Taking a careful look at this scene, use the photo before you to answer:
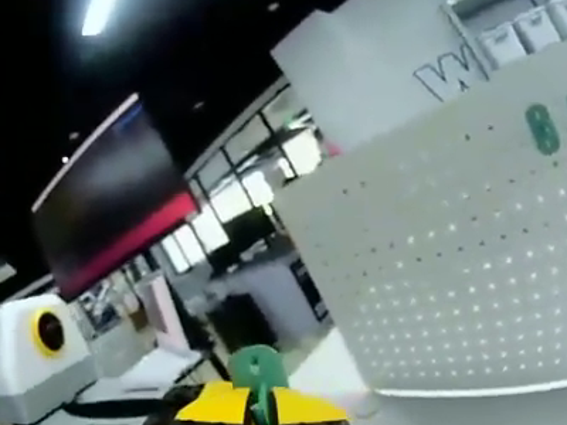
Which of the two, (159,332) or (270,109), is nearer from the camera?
(159,332)

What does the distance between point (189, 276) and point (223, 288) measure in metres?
2.422

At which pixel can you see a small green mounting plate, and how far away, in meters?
(257, 370), 0.117 meters

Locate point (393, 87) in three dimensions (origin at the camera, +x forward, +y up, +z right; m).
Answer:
(2.431, 1.153, 0.997)

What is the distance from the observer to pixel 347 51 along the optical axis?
8.216ft

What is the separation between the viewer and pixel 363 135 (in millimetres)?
2701

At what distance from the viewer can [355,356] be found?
42.8 centimetres

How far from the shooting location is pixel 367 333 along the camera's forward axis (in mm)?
396

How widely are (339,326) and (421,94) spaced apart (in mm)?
2550

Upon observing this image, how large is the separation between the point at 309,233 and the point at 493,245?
0.235 meters

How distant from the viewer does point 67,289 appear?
2.415 feet

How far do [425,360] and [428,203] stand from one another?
22.4cm

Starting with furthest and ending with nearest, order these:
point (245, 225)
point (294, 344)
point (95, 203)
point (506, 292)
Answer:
point (245, 225), point (294, 344), point (95, 203), point (506, 292)

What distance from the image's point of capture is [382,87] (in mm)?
2479

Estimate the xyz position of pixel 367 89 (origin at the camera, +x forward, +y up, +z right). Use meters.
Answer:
(2.545, 1.145, 0.784)

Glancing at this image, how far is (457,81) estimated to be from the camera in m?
2.111

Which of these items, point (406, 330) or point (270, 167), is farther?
point (270, 167)

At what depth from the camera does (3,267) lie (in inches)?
134.36

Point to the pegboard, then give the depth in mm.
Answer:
(511, 254), 240 mm
